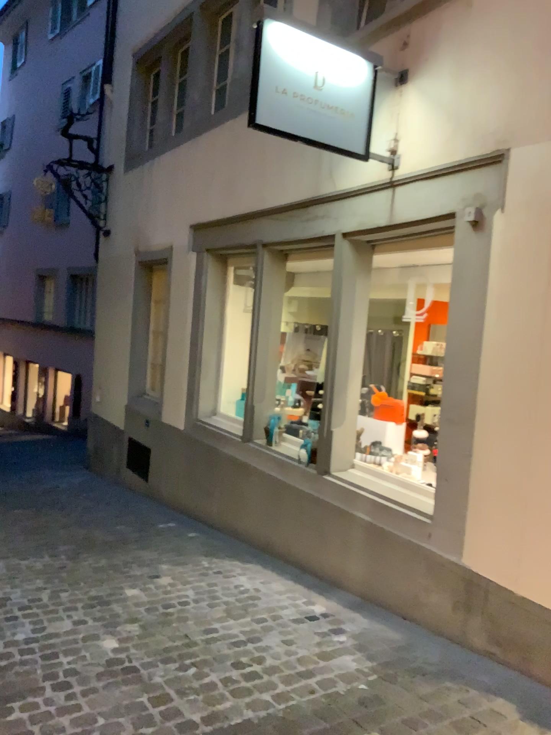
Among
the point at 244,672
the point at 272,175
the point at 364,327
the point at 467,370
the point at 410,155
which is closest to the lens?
the point at 244,672

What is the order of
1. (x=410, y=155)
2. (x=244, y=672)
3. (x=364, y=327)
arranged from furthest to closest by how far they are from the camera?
(x=364, y=327), (x=410, y=155), (x=244, y=672)

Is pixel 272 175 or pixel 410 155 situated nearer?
pixel 410 155

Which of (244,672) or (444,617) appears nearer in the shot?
(244,672)

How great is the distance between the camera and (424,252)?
380 cm

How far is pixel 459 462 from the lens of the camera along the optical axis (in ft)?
10.6

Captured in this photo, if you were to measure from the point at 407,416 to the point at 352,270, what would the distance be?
54.0 inches

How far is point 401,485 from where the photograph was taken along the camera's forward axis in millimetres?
3898

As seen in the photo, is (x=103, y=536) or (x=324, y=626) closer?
(x=324, y=626)

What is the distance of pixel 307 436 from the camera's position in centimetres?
451

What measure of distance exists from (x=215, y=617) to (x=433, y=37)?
136 inches

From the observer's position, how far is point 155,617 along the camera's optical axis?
3.37 metres

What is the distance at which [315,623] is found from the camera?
3330 mm

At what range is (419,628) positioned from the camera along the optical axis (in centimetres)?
331

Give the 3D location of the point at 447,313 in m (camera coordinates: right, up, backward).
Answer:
(0.95, 0.25, -3.34)

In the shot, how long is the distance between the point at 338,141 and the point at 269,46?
2.01 feet

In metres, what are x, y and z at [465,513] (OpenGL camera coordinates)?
(0.98, -0.80, -3.16)

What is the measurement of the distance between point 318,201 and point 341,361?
45.8 inches

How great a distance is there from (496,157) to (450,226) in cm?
47

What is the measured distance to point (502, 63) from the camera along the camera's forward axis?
3029mm

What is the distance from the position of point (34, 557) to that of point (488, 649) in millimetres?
3085

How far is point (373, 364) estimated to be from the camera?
4328mm

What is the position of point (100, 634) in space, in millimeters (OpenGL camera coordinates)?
(-889, -1405, -3127)
